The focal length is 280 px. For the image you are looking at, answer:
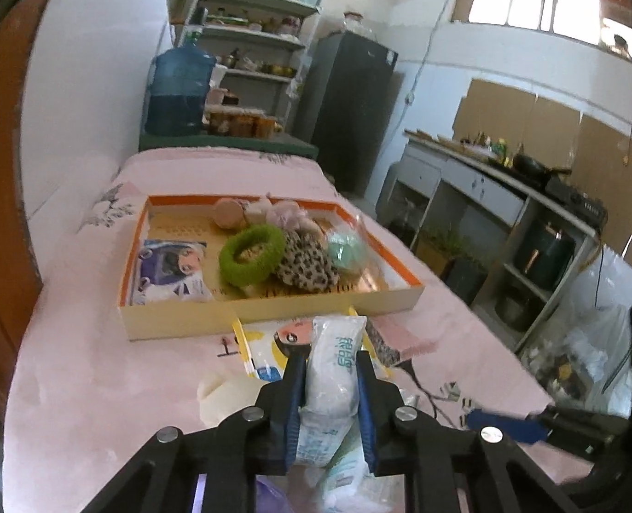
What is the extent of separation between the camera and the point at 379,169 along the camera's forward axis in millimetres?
2532

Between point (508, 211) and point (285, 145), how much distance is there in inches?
40.92

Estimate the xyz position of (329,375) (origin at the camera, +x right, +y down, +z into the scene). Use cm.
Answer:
(0.5, 4.5, 10.1)

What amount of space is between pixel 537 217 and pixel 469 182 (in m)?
0.382

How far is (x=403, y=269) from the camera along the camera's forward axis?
1.082 feet

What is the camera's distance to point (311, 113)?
2125 mm

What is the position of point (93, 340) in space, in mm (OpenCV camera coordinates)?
(-179, 60, 166)

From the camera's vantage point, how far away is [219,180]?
0.548 m

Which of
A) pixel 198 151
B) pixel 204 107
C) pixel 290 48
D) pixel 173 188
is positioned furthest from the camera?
pixel 290 48

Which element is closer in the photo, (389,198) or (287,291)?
(287,291)

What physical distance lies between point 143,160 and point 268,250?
22.42 inches

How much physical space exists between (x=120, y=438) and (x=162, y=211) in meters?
0.304

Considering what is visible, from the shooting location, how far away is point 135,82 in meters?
0.594

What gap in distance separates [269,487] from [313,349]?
7.3 cm

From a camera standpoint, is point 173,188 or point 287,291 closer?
point 287,291

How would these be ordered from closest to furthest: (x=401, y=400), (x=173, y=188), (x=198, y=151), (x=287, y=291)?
(x=401, y=400) → (x=287, y=291) → (x=173, y=188) → (x=198, y=151)

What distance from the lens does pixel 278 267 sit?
27.8 cm

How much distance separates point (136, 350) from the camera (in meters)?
0.174

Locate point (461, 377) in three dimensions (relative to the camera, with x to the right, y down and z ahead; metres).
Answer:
(0.144, 0.116, 0.233)

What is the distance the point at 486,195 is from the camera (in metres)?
1.125

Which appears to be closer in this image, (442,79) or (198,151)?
(198,151)

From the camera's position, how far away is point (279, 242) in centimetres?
26.9
